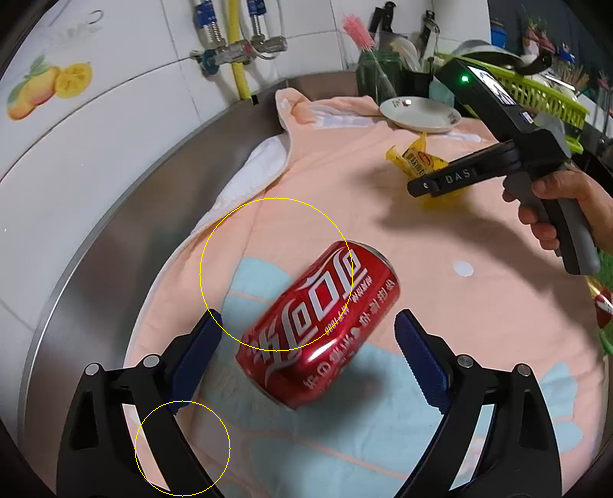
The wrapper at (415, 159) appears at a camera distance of 23.8 cm.
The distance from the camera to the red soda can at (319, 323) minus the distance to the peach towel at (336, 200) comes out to -16.1 cm.
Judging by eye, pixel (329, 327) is 12.3 cm from the camera.
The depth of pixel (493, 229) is 21.3 cm.
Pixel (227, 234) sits 25.0 cm from the camera.
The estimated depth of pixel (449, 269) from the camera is 19.6 cm.
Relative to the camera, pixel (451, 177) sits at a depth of 15.8 cm.
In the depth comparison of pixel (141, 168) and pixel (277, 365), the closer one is pixel (277, 365).
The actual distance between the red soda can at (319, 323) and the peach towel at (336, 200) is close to 19.1 cm.
